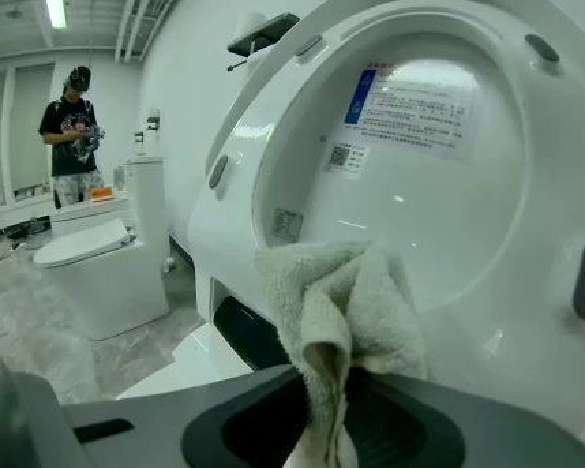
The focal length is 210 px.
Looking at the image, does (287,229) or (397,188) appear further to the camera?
(287,229)

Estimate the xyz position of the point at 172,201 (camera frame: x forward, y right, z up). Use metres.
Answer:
(1.515, -0.914, 0.266)

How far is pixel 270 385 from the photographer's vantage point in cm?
7.0

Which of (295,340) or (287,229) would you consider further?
(287,229)

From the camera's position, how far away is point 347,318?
3.31 inches

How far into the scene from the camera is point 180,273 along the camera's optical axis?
4.316ft

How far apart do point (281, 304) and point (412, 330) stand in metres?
0.062

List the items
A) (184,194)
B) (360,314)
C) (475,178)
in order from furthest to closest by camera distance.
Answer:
(184,194) > (475,178) > (360,314)

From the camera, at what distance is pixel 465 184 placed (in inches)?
5.61

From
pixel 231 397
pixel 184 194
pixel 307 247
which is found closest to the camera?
pixel 231 397

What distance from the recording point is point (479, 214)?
13.3 centimetres

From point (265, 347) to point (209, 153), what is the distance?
0.791 ft

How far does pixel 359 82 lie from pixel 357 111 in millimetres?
42

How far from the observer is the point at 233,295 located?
0.267 m

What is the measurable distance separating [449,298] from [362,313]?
0.417 ft

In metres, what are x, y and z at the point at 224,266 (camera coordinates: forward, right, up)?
(0.211, -0.071, -0.033)

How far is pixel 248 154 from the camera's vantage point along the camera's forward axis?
0.208 meters

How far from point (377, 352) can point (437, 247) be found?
0.426 feet

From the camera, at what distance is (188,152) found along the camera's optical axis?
3.707 feet

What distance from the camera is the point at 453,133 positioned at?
152mm

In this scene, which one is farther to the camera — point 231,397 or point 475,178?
point 475,178

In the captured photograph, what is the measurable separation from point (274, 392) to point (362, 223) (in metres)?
0.177

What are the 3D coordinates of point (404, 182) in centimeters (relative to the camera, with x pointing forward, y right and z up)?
(18.1, 10.6, 5.3)
